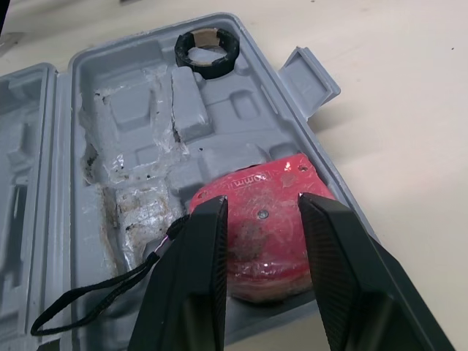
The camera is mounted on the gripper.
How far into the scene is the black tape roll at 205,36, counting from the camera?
The depth is 20.6 cm.
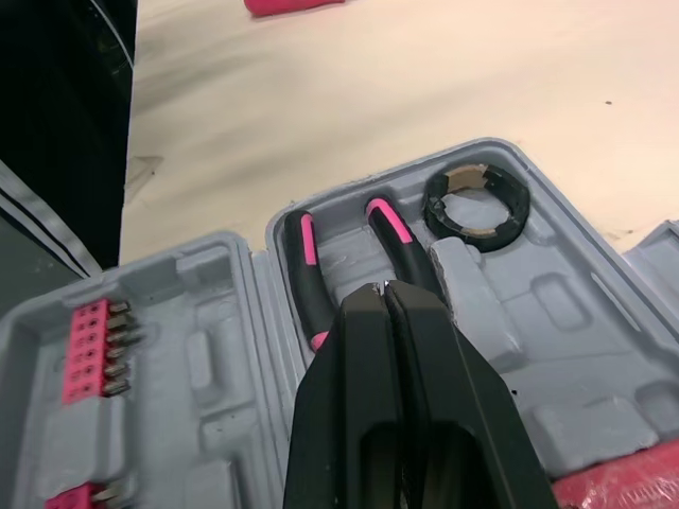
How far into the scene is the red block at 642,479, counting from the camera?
The depth is 11.1 cm.
